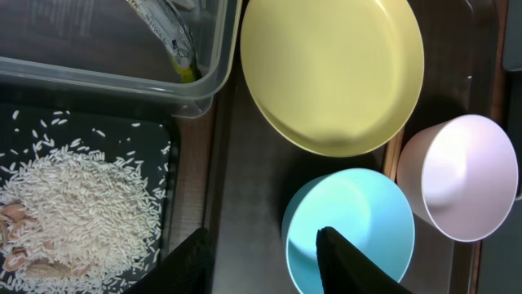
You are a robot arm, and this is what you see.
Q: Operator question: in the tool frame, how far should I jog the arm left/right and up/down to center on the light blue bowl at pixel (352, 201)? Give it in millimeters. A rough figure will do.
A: Move the gripper 89 mm right and 89 mm down.
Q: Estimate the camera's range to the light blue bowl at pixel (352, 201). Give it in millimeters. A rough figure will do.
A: Approximately 260 mm.
